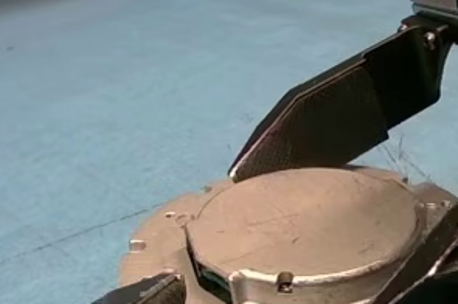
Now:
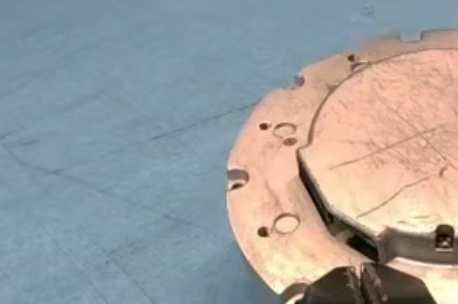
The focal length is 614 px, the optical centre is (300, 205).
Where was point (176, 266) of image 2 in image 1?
out of view
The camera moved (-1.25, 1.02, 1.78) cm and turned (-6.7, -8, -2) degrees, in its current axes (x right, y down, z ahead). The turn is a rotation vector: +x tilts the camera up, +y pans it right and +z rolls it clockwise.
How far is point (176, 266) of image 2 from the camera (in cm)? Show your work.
Match in image 1: out of view, so can't triangulate
Estimated depth ≈ 16.2 cm
